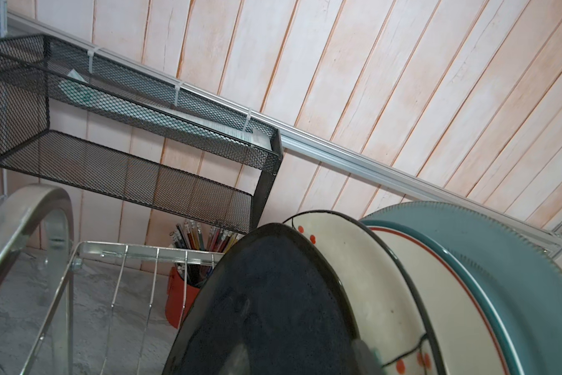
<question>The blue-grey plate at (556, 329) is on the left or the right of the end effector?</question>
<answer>Going by the photo, right.</answer>
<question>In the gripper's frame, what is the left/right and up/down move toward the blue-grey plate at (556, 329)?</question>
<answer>Go 129 millimeters to the right and 29 millimeters down.</answer>
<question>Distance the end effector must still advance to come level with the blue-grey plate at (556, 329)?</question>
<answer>33 millimeters from the fingertips.</answer>
